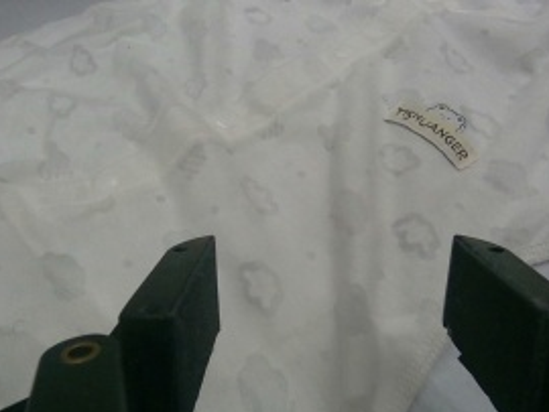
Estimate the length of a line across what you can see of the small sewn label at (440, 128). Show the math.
Physical span ≈ 3.7 cm
Edges: (403, 103), (474, 151)
Apparent span = sqrt((474 - 403)^2 + (151 - 103)^2) = 86 px
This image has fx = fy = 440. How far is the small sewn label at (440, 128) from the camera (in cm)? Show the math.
Distance = focal length * physical span / apparent span = 440 * 3.7 / 86 = 18.9 cm
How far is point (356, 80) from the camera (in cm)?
19.9
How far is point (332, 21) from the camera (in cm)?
22.4
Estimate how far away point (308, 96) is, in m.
0.196
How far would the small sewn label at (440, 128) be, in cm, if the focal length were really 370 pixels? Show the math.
Distance = focal length * physical span / apparent span = 370 * 3.7 / 86 = 15.9 cm
